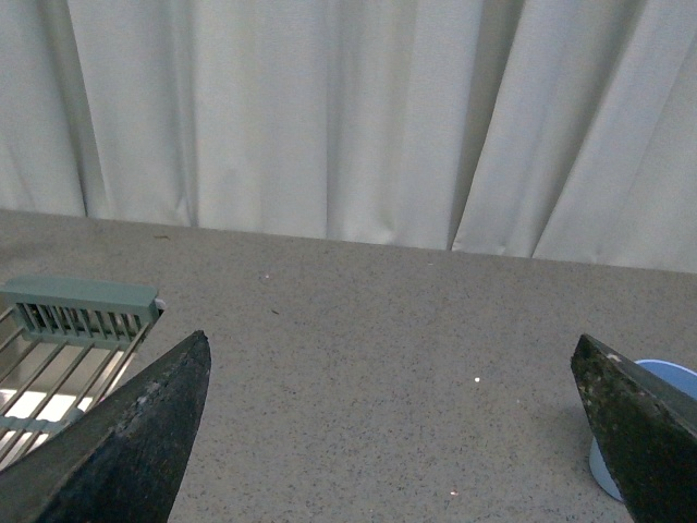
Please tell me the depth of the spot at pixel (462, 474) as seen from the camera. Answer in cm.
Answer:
37.1
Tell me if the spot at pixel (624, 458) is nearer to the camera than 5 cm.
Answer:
No
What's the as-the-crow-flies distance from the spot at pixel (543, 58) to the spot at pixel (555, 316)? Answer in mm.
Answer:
316
